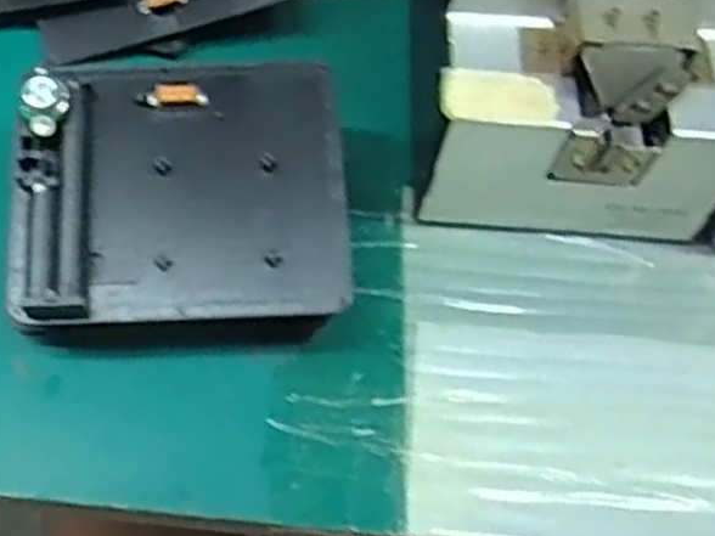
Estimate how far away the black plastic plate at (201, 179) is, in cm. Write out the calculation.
Endpoints: (10, 197), (347, 197)
Physical size ≈ 13.6 cm
Size in pixels = 347 - 10 = 337 px
Focal length ≈ 870 px
Distance from the camera = focal length · physical size / size in pixels = 870 · 13.6 / 337 = 35.1 cm
